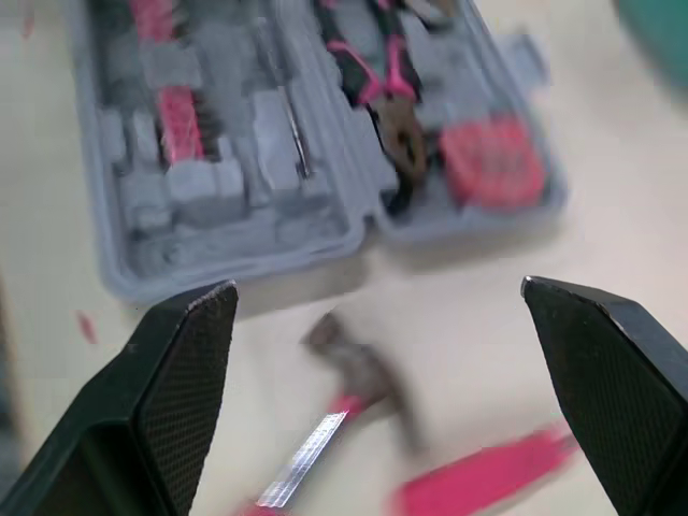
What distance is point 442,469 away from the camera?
0.608 ft

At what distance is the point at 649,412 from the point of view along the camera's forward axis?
61mm

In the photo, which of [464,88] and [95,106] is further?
[464,88]

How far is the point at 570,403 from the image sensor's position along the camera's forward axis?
0.082 metres

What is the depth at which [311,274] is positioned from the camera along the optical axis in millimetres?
206

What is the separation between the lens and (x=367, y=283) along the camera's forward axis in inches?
8.41

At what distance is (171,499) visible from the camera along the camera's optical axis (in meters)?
0.065

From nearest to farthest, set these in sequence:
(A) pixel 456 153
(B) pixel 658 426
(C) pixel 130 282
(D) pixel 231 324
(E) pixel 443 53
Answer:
(B) pixel 658 426 → (D) pixel 231 324 → (C) pixel 130 282 → (A) pixel 456 153 → (E) pixel 443 53

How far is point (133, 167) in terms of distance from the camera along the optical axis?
20.3cm

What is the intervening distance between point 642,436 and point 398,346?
0.144 meters

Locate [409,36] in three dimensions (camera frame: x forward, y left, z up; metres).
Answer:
(0.270, -0.041, 0.145)

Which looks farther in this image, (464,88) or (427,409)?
(464,88)

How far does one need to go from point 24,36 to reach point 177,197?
144 millimetres

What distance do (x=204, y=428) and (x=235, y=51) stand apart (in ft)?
0.748

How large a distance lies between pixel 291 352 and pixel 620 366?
148 millimetres

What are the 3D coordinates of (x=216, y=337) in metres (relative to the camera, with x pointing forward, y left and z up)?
(0.087, 0.027, -0.016)

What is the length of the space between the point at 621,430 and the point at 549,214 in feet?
0.609

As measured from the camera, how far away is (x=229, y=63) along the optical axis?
23.9cm

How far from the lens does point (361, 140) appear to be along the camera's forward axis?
227 mm

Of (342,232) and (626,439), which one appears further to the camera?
(342,232)

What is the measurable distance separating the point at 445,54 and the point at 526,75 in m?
0.054

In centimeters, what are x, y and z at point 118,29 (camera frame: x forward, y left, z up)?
(23.7, 12.9, 13.1)

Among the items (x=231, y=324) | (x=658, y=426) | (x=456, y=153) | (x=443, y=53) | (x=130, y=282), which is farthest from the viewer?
(x=443, y=53)
